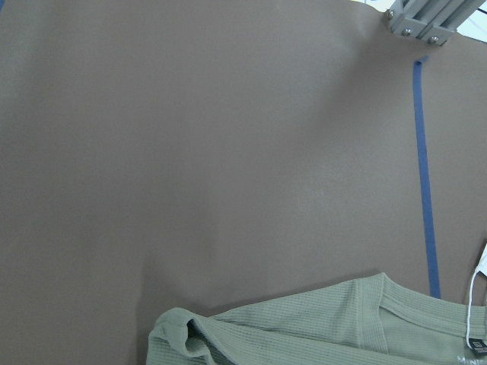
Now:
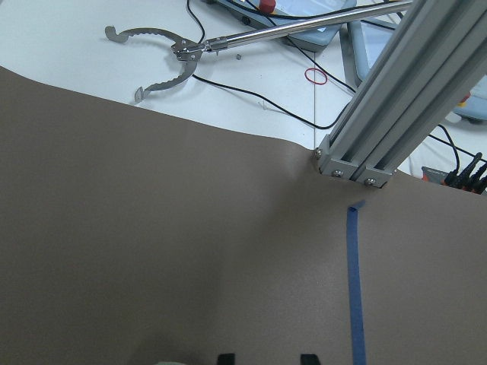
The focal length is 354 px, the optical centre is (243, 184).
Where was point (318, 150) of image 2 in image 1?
[390, 11]
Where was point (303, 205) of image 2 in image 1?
[378, 60]
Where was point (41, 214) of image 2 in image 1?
[179, 65]
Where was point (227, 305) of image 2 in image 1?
[328, 133]
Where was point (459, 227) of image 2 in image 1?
out of view
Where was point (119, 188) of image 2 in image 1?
[232, 44]
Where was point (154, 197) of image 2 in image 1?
[260, 52]
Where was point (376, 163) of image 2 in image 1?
[442, 22]
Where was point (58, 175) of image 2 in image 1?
[182, 33]
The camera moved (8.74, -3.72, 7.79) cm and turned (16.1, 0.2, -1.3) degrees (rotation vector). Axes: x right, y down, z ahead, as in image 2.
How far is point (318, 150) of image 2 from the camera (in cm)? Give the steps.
In image 1: (390, 11)
Lens distortion: small
With the camera's turn undone = (390, 11) rotated by (-16.1, -0.2, 1.3) degrees = (378, 125)
Shift in x = 378 - 318 = 60 px
Pixels from centre = 378 - 243 = 135 px
Depth = (focal length · move right - pixels from centre · move ahead) / shift = (354 · 8.74 - 135 · 7.79) / 60 = (3093.96 - 1051.65) / 60 = 2042.31 / 60 = 34.0 cm
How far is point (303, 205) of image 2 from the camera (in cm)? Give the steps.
In image 1: (378, 60)
Lens distortion: small
With the camera's turn undone = (378, 60) rotated by (-16.1, -0.2, 1.3) degrees = (371, 167)
Shift in x = 371 - 303 = 68 px
Pixels from centre = 371 - 243 = 128 px
Depth = (focal length · move right - pixels from centre · move ahead) / shift = (354 · 8.74 - 128 · 7.79) / 68 = (3093.96 - 997.12) / 68 = 2096.84 / 68 = 30.8 cm
